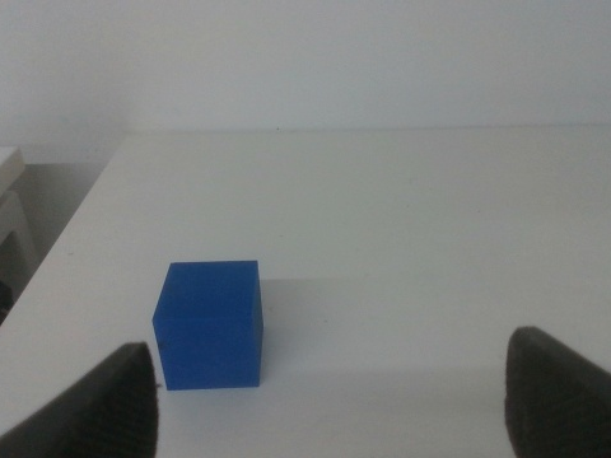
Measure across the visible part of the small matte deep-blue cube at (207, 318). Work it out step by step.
Physical size ≈ 6.9 cm
Opposite edges: (205, 263), (210, 387)
Apparent size = √((210 - 205)² + (387 - 263)²) = 124 px
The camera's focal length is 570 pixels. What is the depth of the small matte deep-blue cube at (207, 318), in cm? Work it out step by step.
Depth = focal length · physical size / apparent size = 570 · 6.9 / 124 = 31.7 cm
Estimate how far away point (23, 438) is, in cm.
8.0
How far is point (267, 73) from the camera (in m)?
0.600
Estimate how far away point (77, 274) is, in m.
0.419
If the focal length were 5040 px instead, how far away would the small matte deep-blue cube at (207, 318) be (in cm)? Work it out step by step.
Depth = focal length · physical size / apparent size = 5040 · 6.9 / 124 = 280.5 cm
